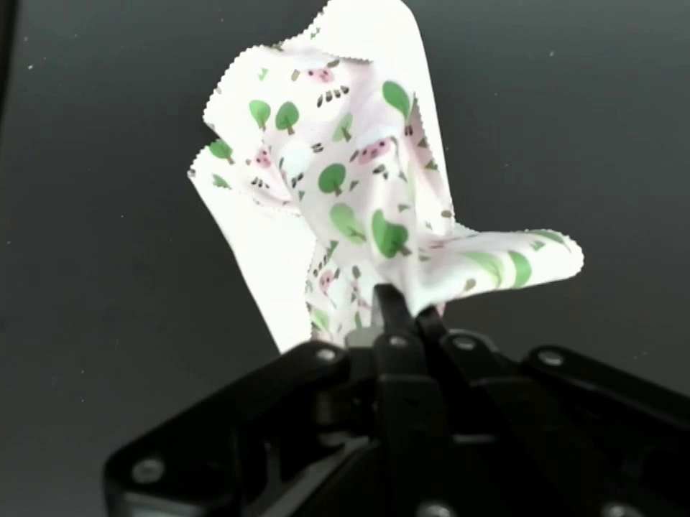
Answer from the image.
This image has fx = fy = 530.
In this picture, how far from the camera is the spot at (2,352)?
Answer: Around 30.3 cm.
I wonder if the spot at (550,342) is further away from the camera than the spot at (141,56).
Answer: yes
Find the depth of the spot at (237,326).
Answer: It's roughly 31.5 cm from the lens.
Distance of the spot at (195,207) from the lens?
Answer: Close to 28.8 cm.
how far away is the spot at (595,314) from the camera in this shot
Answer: 34.3 cm, roughly.
